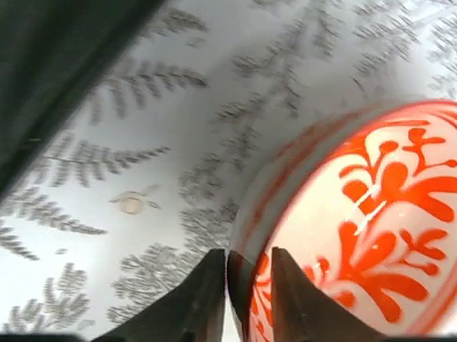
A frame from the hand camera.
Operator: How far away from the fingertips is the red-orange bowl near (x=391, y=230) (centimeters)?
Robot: 8.4cm
